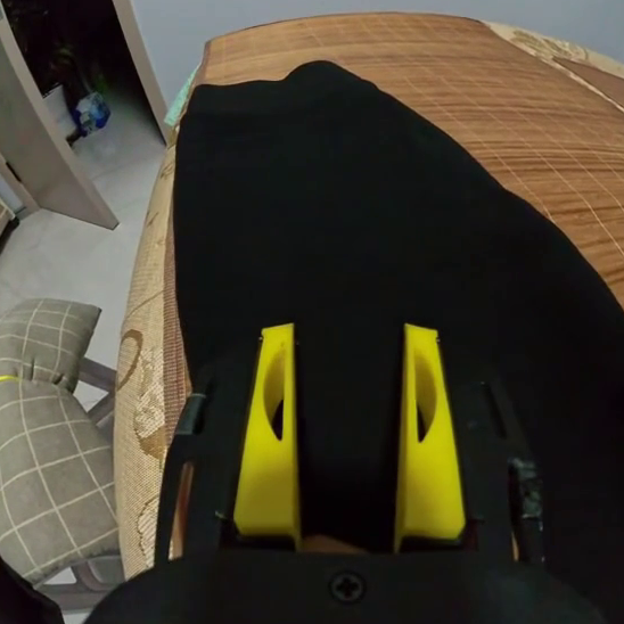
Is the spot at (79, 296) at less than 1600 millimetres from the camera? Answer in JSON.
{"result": true}

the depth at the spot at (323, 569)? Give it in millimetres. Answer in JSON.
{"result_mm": 45}

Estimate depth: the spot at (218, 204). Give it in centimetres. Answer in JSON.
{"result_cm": 24.8}

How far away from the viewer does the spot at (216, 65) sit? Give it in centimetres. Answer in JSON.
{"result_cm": 54.9}

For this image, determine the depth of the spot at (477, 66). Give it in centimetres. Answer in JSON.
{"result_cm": 46.5}

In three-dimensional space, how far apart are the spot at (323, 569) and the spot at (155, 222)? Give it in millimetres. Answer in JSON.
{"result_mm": 317}

